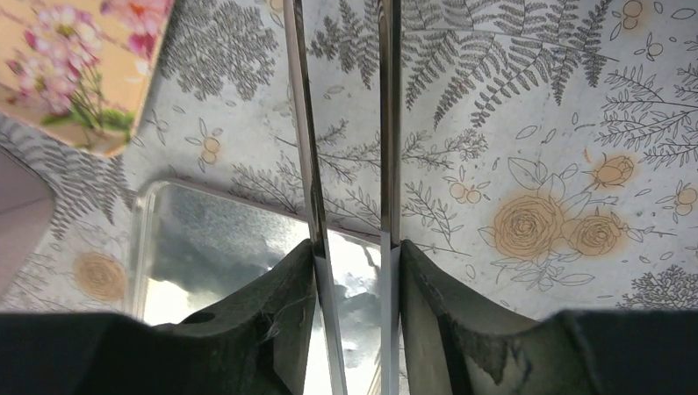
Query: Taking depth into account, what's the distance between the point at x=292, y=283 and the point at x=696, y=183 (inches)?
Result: Roughly 9.4 inches.
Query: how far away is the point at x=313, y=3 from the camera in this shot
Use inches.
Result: 8.0 inches from the camera.
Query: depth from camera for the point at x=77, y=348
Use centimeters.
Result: I'd say 3.2 centimeters.
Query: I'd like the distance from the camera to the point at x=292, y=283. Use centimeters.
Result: Maybe 9.7 centimeters.
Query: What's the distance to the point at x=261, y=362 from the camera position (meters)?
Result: The depth is 0.066 meters.
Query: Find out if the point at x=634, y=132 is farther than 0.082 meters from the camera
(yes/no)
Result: yes
